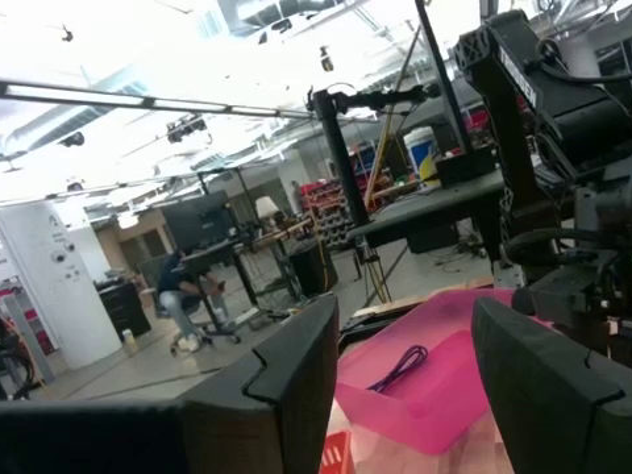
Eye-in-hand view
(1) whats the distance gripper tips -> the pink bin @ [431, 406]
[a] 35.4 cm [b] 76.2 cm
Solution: [a]
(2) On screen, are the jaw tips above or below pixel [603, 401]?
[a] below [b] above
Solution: [b]
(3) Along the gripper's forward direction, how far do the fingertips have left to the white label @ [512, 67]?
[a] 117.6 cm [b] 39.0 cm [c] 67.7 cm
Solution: [b]
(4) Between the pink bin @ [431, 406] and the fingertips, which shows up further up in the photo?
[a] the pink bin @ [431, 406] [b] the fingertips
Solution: [b]
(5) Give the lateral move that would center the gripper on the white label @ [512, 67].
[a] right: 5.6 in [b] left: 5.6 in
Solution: [a]
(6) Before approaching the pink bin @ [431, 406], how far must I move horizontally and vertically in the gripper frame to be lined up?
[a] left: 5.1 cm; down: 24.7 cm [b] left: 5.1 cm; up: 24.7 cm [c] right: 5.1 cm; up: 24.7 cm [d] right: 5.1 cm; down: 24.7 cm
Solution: [d]
